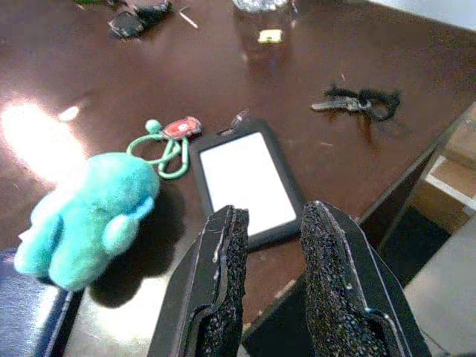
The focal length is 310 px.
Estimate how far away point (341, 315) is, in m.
0.067
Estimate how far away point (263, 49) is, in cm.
30.9
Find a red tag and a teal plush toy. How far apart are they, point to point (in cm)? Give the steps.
Red tag: at (187, 126), depth ≈ 25.0 cm
Teal plush toy: at (85, 223), depth ≈ 16.4 cm
Offset across the image ≈ 7.8 cm
Depth offset = 25.0 - 16.4 = 8.6 cm
Distance = √(offset across the image² + depth offset²) = √(7.8² + 8.6²) = 11.6 cm
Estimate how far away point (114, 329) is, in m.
0.166
